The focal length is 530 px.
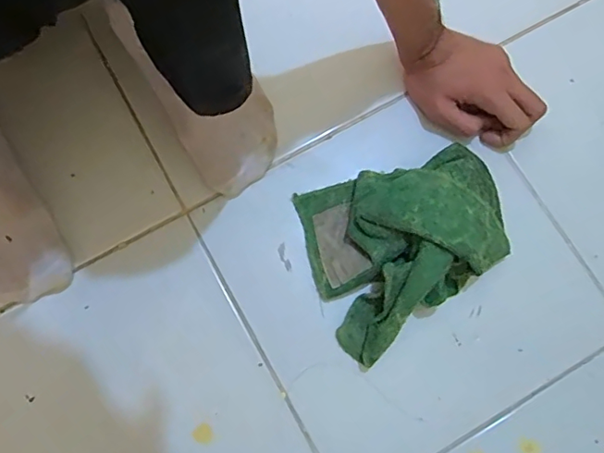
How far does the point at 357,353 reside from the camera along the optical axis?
46.5 cm

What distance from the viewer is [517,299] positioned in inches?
18.73

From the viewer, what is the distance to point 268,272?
488 millimetres

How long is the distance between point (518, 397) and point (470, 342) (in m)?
0.062

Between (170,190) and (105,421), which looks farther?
(170,190)

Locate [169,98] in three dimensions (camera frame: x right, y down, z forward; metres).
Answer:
(-0.122, -0.118, 0.484)

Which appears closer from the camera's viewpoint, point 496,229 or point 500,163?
point 496,229

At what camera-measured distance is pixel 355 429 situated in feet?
1.483

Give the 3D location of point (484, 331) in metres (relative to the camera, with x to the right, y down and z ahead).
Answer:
(0.164, 0.094, 0.473)

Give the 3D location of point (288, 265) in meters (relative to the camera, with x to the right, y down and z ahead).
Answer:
(-0.013, 0.036, 0.488)

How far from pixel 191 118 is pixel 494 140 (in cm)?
28.7

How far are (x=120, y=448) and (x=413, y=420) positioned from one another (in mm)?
252

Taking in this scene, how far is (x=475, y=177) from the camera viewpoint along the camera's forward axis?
470mm

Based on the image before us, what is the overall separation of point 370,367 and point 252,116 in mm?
250

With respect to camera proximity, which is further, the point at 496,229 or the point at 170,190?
the point at 170,190

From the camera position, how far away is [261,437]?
1.475 ft

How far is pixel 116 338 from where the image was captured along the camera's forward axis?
471 millimetres

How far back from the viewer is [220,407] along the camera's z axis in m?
0.454

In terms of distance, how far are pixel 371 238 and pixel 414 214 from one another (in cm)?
4.5

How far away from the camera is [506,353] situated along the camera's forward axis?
1.533 feet

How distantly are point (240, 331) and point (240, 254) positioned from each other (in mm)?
71
